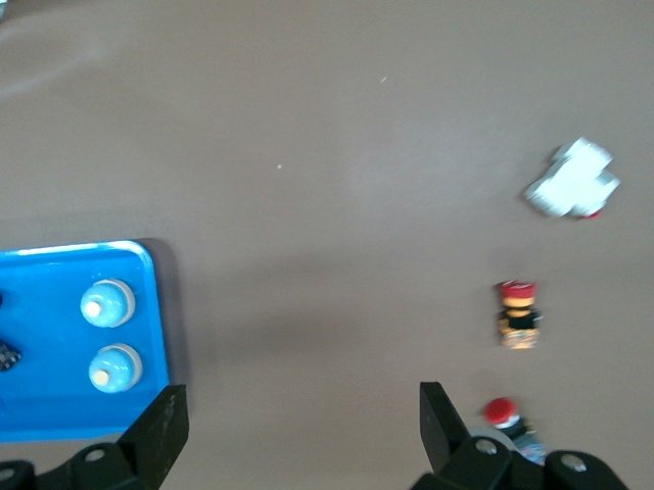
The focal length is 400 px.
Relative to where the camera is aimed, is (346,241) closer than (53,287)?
Yes

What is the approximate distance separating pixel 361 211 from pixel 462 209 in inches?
4.90

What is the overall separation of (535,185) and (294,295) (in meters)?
0.322

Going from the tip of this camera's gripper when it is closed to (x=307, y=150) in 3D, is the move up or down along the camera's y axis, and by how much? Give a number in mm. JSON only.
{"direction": "up", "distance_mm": 181}

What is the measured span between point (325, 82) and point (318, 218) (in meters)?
0.171

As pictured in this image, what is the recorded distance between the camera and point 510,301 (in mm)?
466

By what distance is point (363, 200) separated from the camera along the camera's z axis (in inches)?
19.61

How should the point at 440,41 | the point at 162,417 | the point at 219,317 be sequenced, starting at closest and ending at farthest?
the point at 162,417 → the point at 440,41 → the point at 219,317

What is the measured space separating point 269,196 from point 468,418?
1.266ft

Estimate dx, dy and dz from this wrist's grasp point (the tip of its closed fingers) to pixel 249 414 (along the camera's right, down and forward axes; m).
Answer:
(-0.098, 0.171, 0.375)

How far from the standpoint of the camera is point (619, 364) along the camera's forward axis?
1.590ft

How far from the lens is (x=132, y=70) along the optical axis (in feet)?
1.687

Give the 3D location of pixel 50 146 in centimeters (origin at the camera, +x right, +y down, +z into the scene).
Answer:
(-38.0, -13.7, 53.4)

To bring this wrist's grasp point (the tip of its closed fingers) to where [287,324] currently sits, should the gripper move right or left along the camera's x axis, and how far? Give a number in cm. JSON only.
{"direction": "left", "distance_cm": 4.4}

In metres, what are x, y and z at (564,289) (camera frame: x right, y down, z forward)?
(0.290, 0.053, 0.484)

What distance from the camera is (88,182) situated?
0.532m

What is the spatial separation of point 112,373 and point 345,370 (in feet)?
0.997

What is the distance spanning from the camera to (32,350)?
55.8 centimetres

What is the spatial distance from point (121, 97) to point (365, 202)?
35.1cm

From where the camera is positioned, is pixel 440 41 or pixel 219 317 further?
pixel 219 317

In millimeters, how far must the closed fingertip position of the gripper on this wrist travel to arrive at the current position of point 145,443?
65

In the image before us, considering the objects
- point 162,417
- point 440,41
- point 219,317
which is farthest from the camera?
point 219,317

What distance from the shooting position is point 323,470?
53.6 cm

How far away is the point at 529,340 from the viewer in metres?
0.466

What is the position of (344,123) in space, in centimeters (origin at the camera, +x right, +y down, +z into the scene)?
(1.9, -15.4, 49.2)

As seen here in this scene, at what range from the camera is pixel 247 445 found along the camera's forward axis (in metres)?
0.544

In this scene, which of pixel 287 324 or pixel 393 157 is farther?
pixel 287 324
